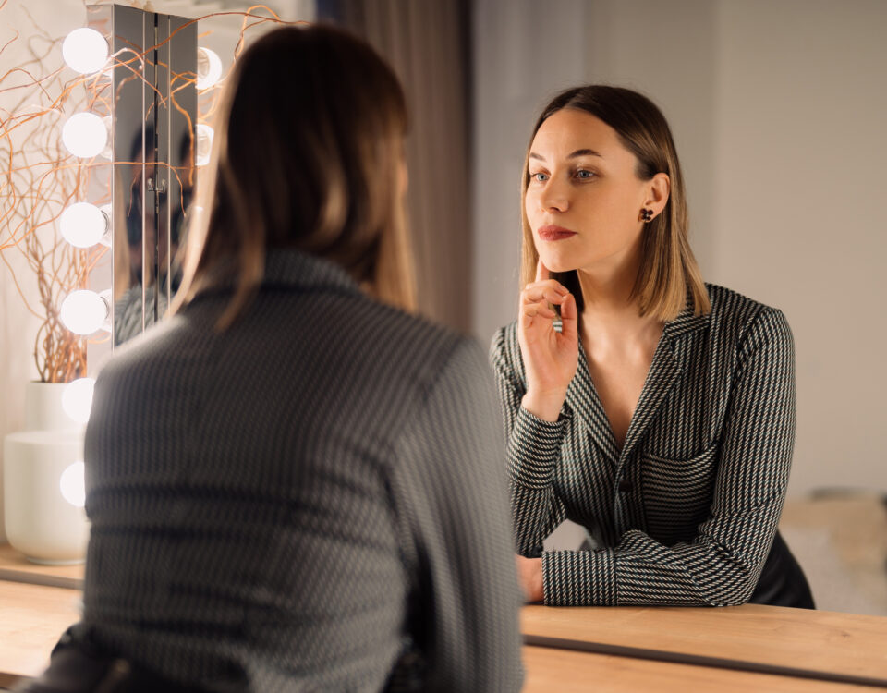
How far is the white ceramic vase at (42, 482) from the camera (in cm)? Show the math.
Opposite edges: (50, 383), (44, 564)
Physical size ~ 25.4 cm
Size in pixels = sqrt((50 - 44)**2 + (564 - 383)**2) = 181 px
Focal length ~ 960 px
Distance from the camera = focal length * physical size / size in pixels = 960 * 25.4 / 181 = 134.7 cm
